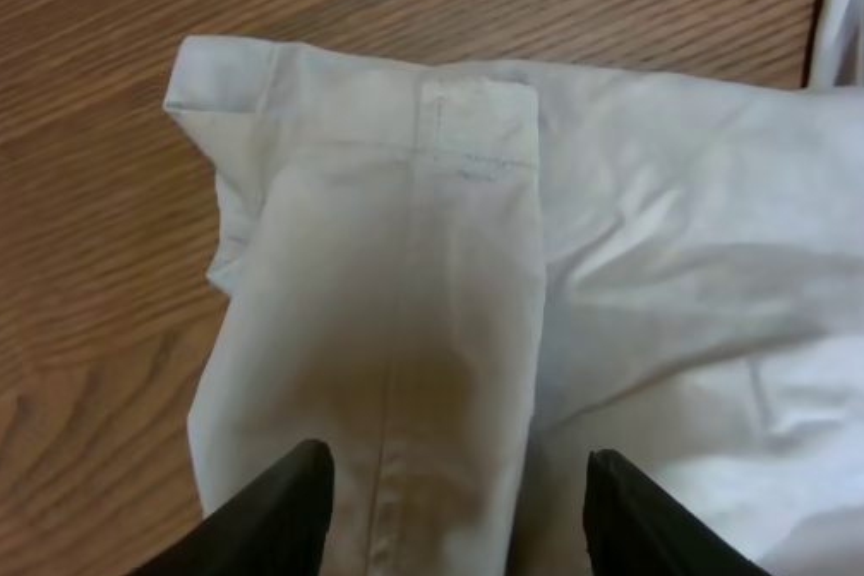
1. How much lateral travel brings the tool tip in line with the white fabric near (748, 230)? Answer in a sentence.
That's 0.084 m to the right.
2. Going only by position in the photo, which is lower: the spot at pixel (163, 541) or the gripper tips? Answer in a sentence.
The spot at pixel (163, 541) is lower in the photo.
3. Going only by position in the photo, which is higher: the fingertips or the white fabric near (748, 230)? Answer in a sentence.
In the photo, the white fabric near (748, 230) appears higher than the fingertips.
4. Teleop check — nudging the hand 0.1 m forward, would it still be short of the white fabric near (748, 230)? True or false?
False
